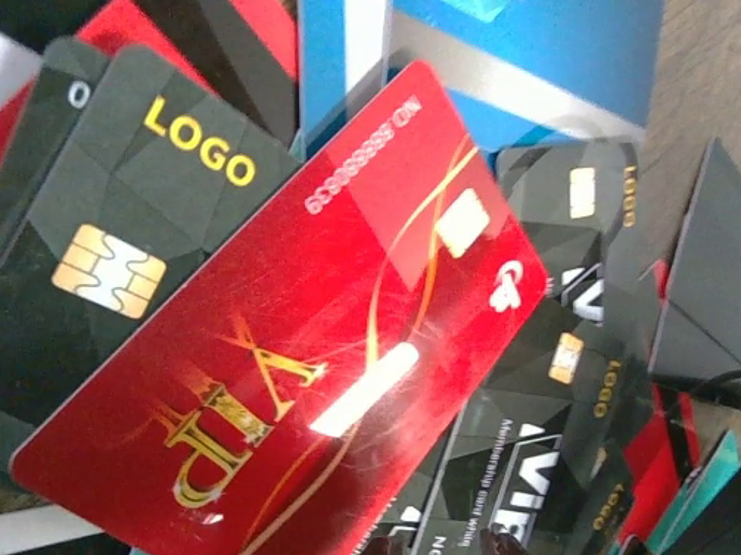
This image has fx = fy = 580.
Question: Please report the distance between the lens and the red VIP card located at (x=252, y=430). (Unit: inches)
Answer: Estimated at 3.5 inches.

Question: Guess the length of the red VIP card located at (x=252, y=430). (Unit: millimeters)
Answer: Best guess, 84 millimeters.

